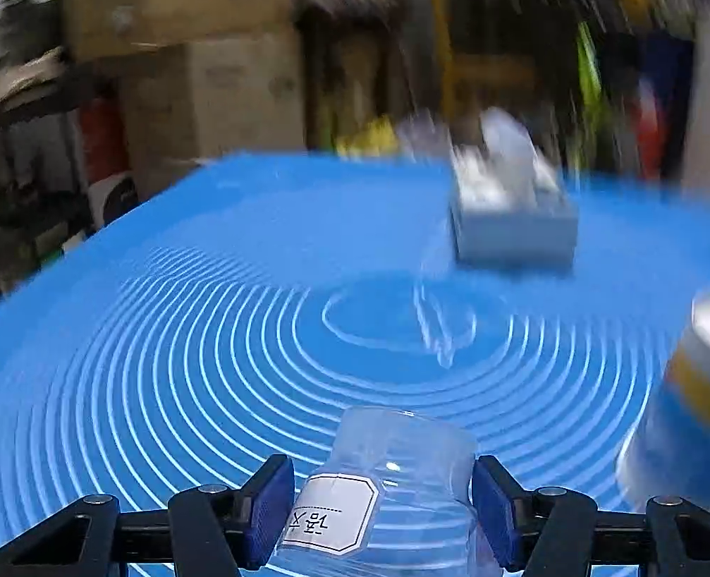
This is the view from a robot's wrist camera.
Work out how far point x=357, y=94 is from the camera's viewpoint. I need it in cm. 165.6 centimeters
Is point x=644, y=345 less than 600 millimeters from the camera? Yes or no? yes
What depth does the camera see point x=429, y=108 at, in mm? 2166 millimeters
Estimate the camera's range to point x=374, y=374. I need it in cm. 28.2 centimeters
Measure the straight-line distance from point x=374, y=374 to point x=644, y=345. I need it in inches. 6.6 inches
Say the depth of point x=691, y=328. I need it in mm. 167 millimeters
